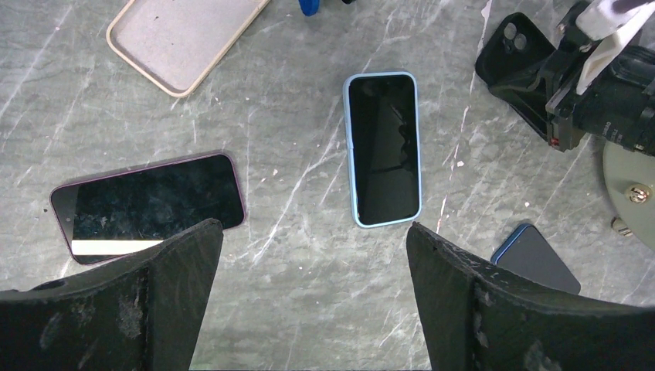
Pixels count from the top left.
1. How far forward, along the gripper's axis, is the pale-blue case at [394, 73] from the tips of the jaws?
About 210 mm.
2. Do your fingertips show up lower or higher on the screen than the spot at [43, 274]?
Higher.
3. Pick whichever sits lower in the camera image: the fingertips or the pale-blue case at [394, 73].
The fingertips.
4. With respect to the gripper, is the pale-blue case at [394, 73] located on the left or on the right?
Right.
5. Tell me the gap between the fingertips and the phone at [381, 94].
About 213 mm.
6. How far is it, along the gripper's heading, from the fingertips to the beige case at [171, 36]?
About 191 mm.
